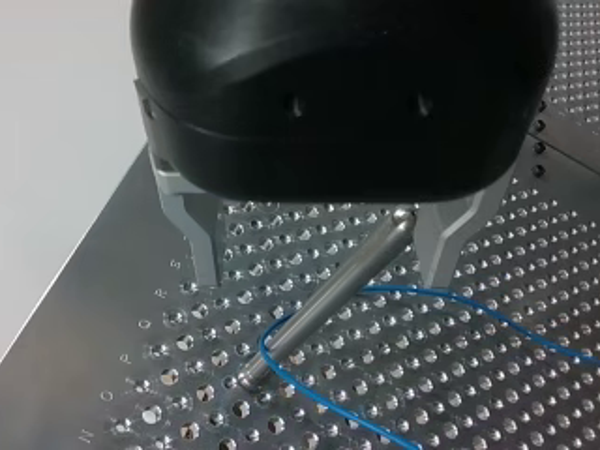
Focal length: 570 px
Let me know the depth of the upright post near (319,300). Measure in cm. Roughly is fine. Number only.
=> 22
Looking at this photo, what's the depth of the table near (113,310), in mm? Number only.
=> 288
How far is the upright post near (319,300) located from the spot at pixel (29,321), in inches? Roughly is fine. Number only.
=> 6
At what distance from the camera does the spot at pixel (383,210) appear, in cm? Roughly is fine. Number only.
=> 40
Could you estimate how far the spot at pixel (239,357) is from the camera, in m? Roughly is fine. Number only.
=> 0.30
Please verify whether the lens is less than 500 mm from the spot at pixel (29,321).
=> yep
